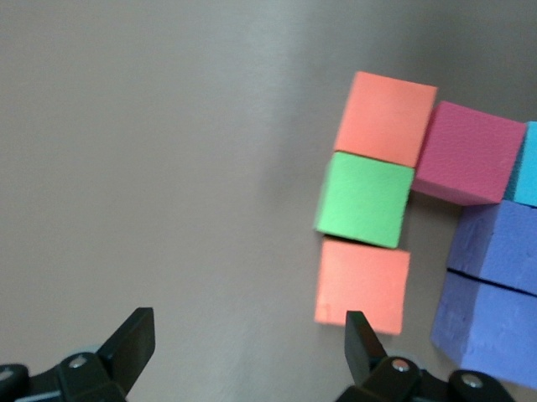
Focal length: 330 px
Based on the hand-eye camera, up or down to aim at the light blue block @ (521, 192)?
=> In image space, the end effector points at the light blue block @ (521, 192) after moving up.
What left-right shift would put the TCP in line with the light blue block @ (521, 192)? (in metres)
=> Seen from the wrist camera, the light blue block @ (521, 192) is offset from the fingertips by 0.187 metres to the right.
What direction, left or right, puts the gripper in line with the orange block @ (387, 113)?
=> To reach the orange block @ (387, 113), the hand has to go right.
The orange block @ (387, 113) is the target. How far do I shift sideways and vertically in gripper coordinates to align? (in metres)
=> The alignment correction needed for the orange block @ (387, 113) in the gripper's own frame is 0.096 metres to the right and 0.123 metres up.
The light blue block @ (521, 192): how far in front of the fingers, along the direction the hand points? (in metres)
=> Depth-wise, along the approach, the light blue block @ (521, 192) lies in front of the fingers by 0.069 metres.
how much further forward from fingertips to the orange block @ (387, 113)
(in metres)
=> Projected onto the approach axis, the distance from the fingertips to the orange block @ (387, 113) comes to 0.088 metres.
